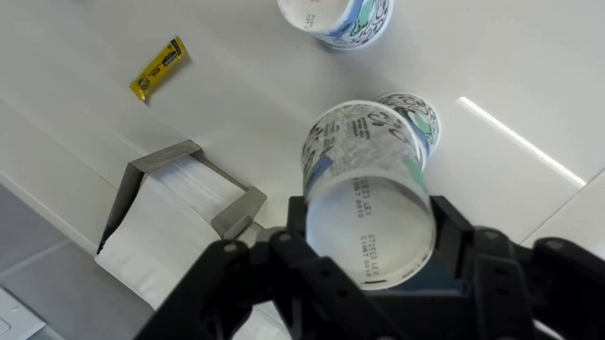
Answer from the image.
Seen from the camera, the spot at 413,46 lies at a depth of 36 cm.
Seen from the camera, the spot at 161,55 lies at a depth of 45 cm.
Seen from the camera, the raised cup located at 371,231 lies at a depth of 16 cm.
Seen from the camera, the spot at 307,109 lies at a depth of 42 cm.
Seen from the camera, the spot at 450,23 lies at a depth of 34 cm.
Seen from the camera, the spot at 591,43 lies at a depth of 31 cm.
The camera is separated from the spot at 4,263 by 59 cm.
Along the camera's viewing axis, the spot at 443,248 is 15 cm out.
